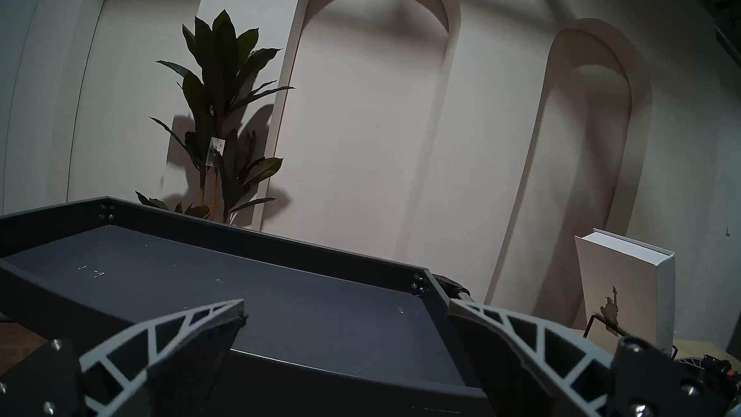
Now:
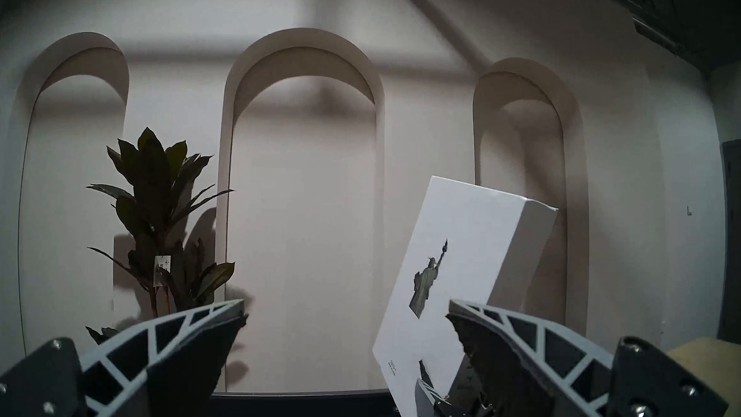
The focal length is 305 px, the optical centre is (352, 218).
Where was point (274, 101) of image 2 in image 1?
[348, 10]
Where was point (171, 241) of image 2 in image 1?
[227, 128]
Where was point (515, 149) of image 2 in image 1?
[580, 113]
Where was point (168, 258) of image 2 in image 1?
[222, 142]
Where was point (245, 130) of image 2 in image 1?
[313, 34]
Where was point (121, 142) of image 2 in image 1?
[197, 21]
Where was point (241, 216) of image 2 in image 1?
[294, 120]
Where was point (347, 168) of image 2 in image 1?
[406, 92]
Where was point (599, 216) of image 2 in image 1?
[644, 203]
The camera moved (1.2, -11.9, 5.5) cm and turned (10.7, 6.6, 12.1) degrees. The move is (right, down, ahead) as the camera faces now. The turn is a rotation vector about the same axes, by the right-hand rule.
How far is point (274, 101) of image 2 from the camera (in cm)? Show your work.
Same point in image 1: (348, 10)
Lens distortion: too large to triangulate
Depth ≈ 165.0 cm
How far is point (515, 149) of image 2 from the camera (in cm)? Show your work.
Same point in image 1: (580, 113)
Lens distortion: too large to triangulate
Depth ≈ 185.8 cm
